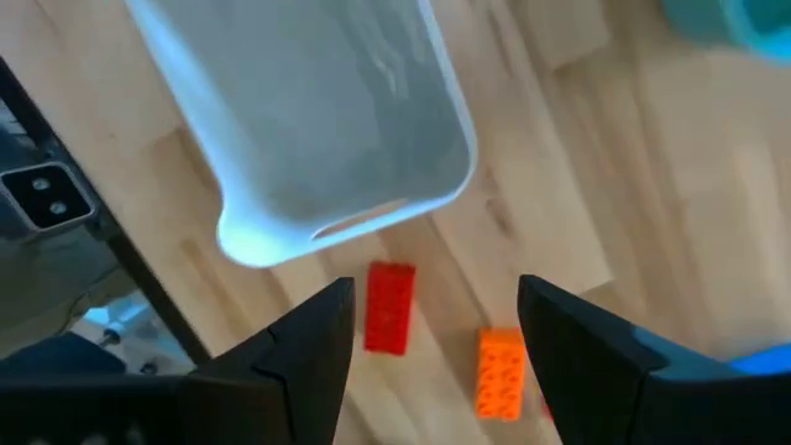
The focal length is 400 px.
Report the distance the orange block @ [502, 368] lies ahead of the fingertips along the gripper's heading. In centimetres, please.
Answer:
~13.0 cm
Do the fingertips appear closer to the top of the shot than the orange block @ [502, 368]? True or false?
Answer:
true
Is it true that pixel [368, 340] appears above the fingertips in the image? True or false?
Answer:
false
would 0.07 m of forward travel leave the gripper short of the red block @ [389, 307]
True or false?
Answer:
true
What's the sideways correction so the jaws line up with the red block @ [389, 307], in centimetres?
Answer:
2.0 cm to the left
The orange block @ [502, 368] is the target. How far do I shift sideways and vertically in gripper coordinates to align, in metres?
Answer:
0.059 m to the right, 0.137 m down
